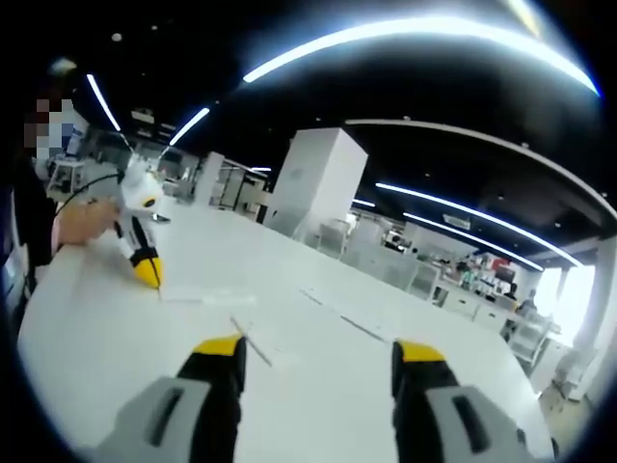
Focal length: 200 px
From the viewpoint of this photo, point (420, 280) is 195.7 cm away.
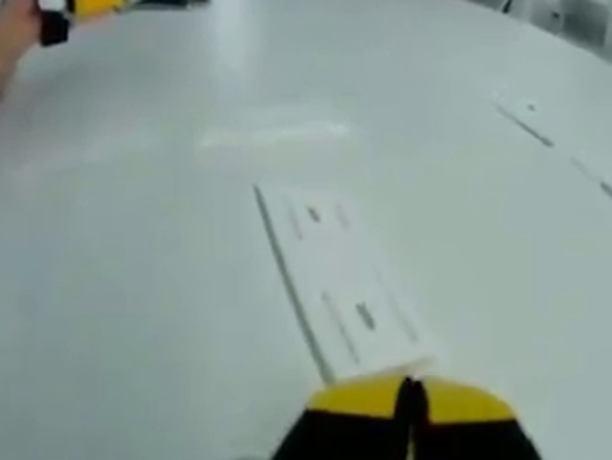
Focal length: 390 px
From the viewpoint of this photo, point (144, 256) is 15.7 cm away.
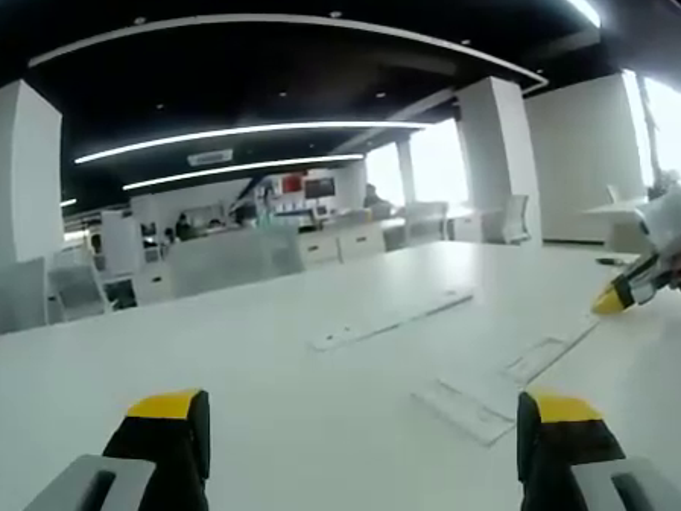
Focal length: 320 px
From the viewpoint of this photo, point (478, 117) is 381.9 cm away.
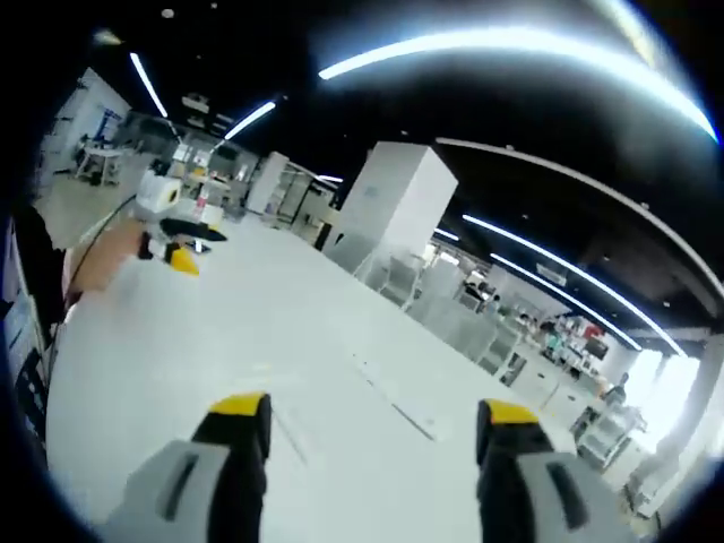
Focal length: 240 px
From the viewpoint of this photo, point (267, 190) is 509.2 cm away.
